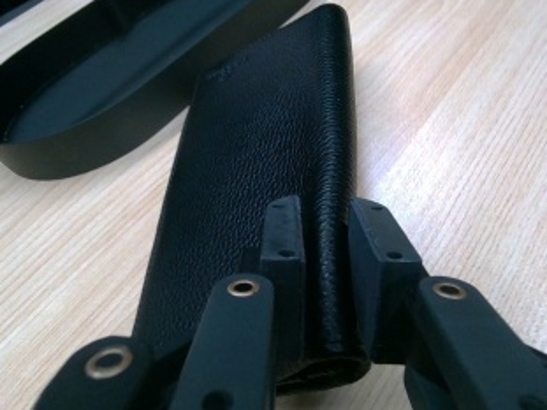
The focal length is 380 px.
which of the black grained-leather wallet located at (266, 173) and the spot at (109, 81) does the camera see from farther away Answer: spot at (109, 81)
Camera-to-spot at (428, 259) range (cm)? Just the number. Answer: 14.2
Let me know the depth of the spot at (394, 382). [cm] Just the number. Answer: 11.9
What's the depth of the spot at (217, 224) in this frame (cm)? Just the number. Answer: 14.2
